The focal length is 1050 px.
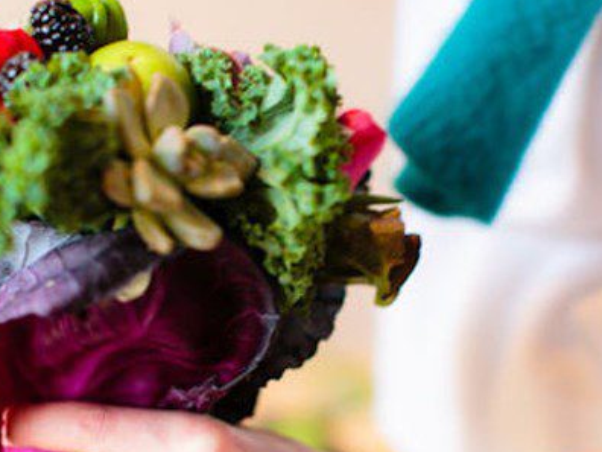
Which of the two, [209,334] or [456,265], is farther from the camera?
[456,265]

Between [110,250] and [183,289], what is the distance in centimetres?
7

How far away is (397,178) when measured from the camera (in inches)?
28.6

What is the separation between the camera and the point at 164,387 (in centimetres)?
52

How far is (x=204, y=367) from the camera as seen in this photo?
505 millimetres

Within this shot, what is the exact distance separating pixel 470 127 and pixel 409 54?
0.91 feet

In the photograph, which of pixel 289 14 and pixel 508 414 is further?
pixel 289 14

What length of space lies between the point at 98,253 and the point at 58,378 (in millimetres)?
122

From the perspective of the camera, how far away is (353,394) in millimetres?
1261

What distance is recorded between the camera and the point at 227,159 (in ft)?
1.38

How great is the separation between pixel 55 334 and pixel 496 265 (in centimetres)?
46

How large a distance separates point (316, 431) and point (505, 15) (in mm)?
636

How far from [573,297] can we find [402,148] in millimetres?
224

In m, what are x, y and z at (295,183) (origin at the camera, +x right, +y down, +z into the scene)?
(0.00, -0.02, 0.42)

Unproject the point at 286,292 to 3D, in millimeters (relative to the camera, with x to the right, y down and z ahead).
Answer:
(-6, 29, 459)

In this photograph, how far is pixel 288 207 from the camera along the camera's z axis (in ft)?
1.39

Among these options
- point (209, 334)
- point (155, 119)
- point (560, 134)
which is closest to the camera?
point (155, 119)

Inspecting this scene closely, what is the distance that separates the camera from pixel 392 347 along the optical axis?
100 cm

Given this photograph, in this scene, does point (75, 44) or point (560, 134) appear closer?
point (75, 44)

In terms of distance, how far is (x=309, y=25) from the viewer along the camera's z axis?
150cm

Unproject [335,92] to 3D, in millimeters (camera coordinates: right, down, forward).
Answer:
(14, -56, 448)

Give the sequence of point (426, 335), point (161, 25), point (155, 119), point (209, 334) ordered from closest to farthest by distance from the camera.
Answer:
1. point (155, 119)
2. point (209, 334)
3. point (426, 335)
4. point (161, 25)

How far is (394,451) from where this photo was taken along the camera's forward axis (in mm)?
1035
